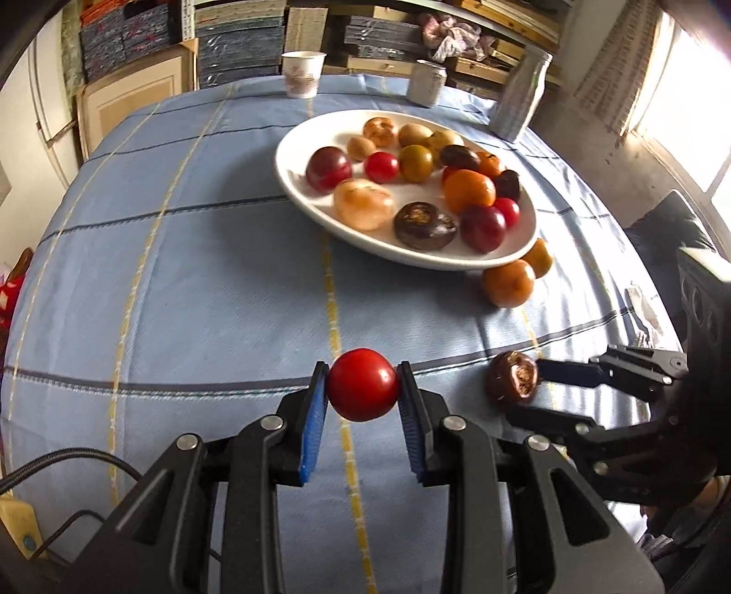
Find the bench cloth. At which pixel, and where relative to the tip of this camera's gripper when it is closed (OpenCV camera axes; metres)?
(182, 283), offset (-0.131, -0.048, 0.046)

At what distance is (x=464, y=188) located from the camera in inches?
8.45

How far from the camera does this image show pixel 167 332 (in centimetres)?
15.6

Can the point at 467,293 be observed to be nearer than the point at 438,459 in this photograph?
No

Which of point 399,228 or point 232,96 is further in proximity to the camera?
point 232,96

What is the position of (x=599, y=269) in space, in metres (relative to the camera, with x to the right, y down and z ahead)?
(0.292, -0.039, 0.253)

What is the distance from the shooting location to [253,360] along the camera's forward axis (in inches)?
6.26

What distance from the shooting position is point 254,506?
4.6cm

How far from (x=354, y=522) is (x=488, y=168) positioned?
1.049ft

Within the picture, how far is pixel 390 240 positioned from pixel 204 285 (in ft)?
0.45

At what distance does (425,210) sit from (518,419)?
157 mm

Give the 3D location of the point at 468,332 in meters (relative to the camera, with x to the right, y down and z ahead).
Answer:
(0.076, 0.022, 0.190)

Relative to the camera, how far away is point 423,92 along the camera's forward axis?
399mm

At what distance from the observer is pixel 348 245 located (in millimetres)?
215

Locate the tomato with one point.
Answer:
(362, 385)

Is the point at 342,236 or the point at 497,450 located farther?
the point at 342,236

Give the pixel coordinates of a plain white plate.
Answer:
(292,168)

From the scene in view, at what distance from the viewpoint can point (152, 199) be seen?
21.4cm

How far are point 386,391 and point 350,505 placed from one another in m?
0.08

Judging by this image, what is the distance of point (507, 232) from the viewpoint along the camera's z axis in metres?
0.23
